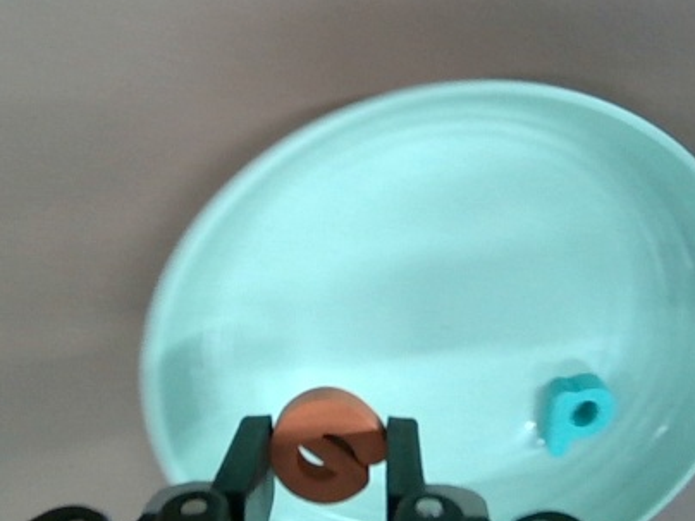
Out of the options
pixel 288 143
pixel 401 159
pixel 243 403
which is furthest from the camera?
pixel 243 403

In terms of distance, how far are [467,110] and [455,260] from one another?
0.175 ft

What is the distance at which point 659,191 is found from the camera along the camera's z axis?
0.205 meters

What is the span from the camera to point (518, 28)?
19.4 cm

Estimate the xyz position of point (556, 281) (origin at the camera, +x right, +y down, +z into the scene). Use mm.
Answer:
(73, 7, 229)

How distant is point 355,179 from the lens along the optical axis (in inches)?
8.07

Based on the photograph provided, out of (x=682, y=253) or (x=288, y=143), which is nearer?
(x=288, y=143)

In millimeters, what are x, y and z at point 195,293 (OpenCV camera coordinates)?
(-46, 10, 206)

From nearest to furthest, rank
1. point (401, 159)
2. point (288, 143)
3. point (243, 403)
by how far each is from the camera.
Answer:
1. point (288, 143)
2. point (401, 159)
3. point (243, 403)

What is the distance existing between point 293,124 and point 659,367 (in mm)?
159

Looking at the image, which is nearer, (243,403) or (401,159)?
(401,159)

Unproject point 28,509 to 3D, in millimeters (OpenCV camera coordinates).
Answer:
(-120, 93, 260)

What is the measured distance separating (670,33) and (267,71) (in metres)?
0.125

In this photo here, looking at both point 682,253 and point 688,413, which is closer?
point 682,253

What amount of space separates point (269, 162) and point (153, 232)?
0.182 ft

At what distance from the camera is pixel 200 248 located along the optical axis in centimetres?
19.2

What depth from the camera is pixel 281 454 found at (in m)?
0.153

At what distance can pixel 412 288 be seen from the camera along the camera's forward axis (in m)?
0.226

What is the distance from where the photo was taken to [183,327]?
0.211 metres

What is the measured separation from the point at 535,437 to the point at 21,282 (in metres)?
0.192

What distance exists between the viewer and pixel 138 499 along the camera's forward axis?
26.2 cm

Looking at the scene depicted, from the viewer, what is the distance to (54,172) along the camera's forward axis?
204mm

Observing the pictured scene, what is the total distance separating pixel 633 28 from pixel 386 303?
0.387 feet
